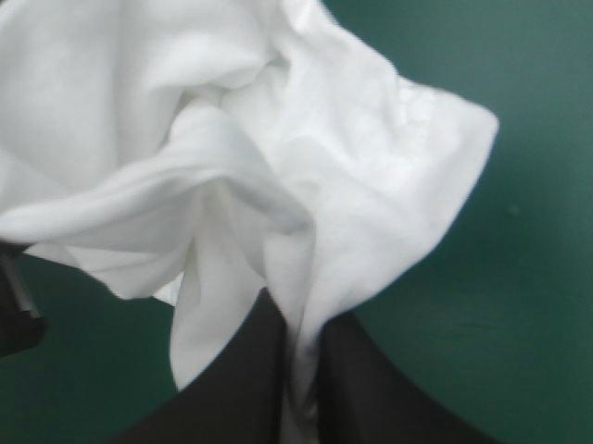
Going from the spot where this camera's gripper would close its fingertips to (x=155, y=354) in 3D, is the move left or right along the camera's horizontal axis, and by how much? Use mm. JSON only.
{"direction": "left", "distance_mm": 91}

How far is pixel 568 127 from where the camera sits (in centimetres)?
19.1

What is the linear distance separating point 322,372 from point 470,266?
0.140m

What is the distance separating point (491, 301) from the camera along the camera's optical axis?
0.210 metres

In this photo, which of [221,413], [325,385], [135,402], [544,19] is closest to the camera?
[221,413]

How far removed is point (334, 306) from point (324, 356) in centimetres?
1.5

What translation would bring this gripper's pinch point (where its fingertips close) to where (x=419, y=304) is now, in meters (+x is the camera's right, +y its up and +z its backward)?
(0.059, -0.018, -0.100)

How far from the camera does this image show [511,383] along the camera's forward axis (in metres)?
0.210

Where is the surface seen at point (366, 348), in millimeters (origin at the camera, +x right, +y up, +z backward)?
(14, -29, -89)

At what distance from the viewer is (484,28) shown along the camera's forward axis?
0.200m

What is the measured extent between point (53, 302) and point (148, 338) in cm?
8.8

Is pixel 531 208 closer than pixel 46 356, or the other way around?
pixel 531 208

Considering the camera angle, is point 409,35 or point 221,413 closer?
point 221,413

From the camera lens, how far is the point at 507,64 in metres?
0.197

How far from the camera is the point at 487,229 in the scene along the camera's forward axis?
0.208 metres

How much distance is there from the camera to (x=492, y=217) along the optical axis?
0.206 meters

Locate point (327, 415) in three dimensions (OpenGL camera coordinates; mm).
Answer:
(6, -40, -86)

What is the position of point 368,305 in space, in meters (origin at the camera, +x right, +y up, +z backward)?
(0.037, -0.054, -0.233)

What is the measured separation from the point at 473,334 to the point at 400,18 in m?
0.151

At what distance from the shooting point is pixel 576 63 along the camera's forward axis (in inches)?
7.35

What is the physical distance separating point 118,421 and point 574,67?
334 millimetres

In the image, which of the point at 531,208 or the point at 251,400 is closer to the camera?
the point at 251,400

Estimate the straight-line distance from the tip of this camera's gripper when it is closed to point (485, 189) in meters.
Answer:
0.124

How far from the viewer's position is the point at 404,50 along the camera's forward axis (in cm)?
21.4

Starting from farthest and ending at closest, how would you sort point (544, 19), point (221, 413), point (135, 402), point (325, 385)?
point (135, 402), point (544, 19), point (325, 385), point (221, 413)

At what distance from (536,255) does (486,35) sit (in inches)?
3.86

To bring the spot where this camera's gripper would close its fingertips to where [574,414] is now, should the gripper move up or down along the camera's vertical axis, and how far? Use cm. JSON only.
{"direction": "down", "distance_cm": 6.1}
